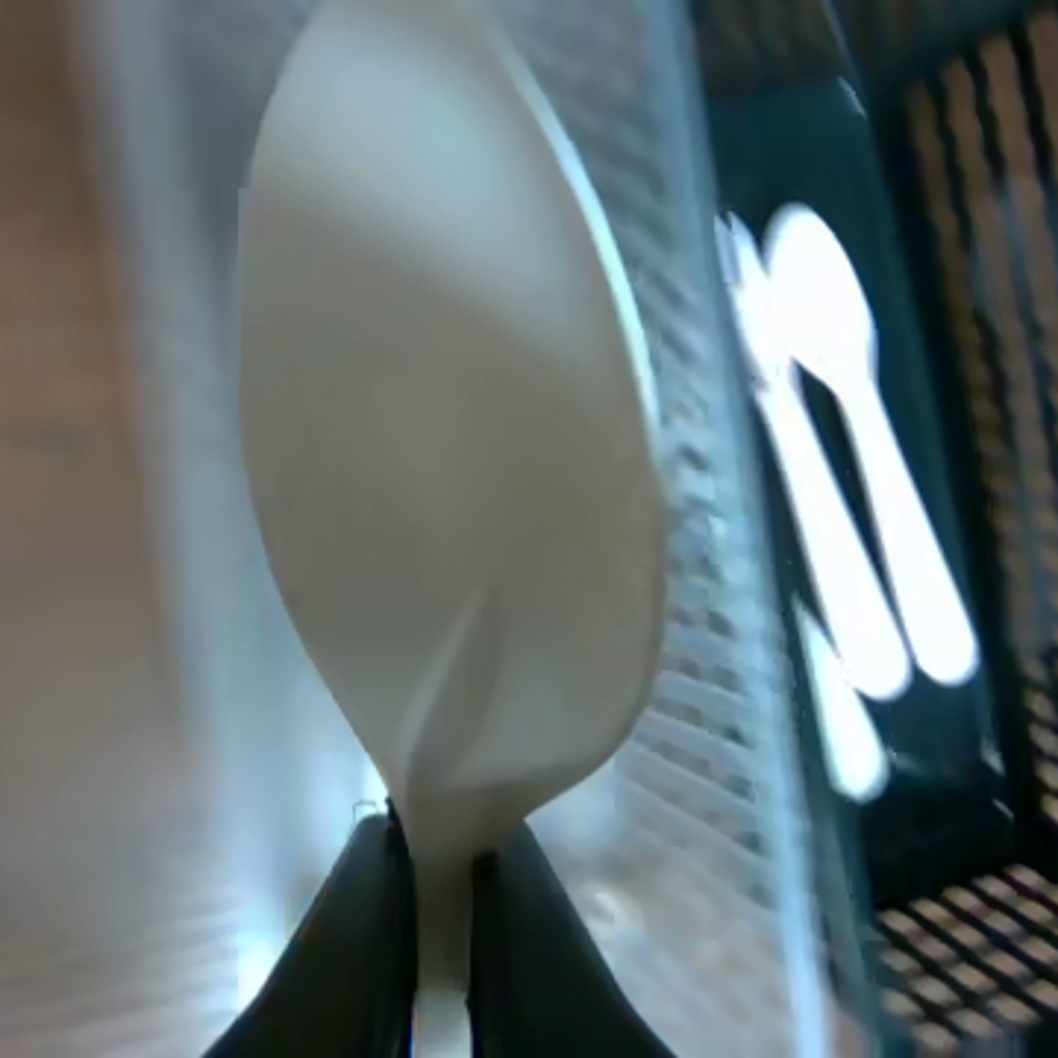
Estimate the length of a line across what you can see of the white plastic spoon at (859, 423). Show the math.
True size ≈ 16.7 cm
Opposite edges: (790, 206), (941, 682)
Size in pixels = √((941 − 790)² + (682 − 206)²) = 499 px
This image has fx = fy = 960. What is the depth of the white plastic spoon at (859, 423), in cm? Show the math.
Depth = focal length × true size ÷ size in pixels = 960 × 16.7 ÷ 499 = 32.1 cm
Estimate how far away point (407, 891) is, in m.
0.081
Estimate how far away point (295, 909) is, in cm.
29.2
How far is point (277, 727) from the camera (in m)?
0.289
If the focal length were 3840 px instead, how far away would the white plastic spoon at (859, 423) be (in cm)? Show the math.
Depth = focal length × true size ÷ size in pixels = 3840 × 16.7 ÷ 499 = 128.5 cm
